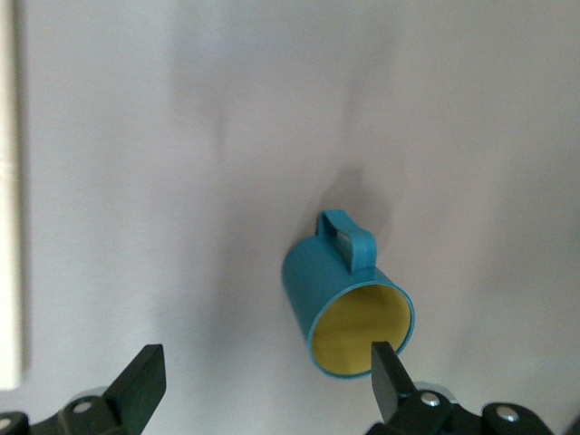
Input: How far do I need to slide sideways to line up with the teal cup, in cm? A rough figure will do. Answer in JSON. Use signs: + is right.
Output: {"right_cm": 4}
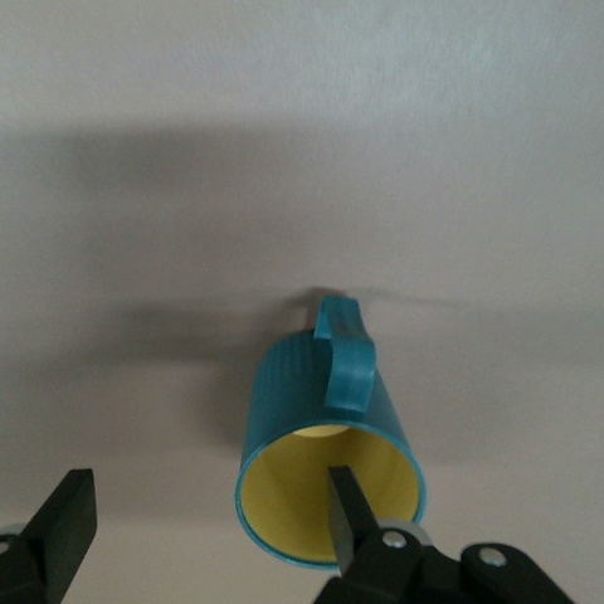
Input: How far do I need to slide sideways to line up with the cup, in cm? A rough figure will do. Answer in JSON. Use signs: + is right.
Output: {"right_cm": 4}
